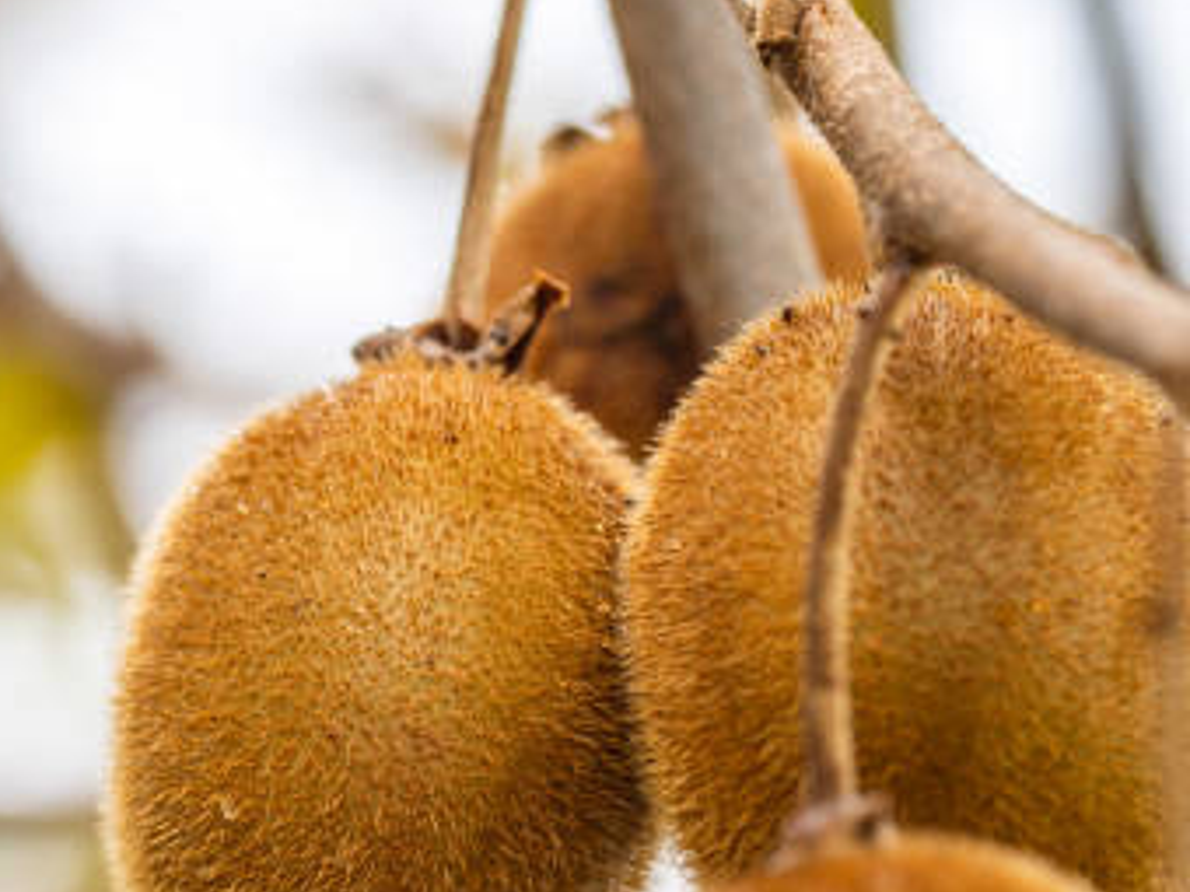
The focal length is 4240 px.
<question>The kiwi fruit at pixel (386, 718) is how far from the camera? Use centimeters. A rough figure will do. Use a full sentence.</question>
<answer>Along the camera's viewing axis, the kiwi fruit at pixel (386, 718) is 36 centimeters out.</answer>
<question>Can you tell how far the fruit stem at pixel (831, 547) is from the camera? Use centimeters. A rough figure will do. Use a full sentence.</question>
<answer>From where the picture was taken, the fruit stem at pixel (831, 547) is about 31 centimeters away.</answer>
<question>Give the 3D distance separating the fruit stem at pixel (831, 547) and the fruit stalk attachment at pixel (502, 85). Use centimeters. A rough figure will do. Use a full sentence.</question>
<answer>distance from the fruit stem at pixel (831, 547) to the fruit stalk attachment at pixel (502, 85) is roughly 10 centimeters</answer>
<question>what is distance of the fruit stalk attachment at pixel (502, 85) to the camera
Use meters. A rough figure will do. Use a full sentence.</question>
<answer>Looking through the camera, the fruit stalk attachment at pixel (502, 85) is about 0.40 meters away.</answer>
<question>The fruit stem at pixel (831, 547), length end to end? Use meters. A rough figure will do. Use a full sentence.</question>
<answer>The estimate for the length of the fruit stem at pixel (831, 547) is 0.04 meters.</answer>
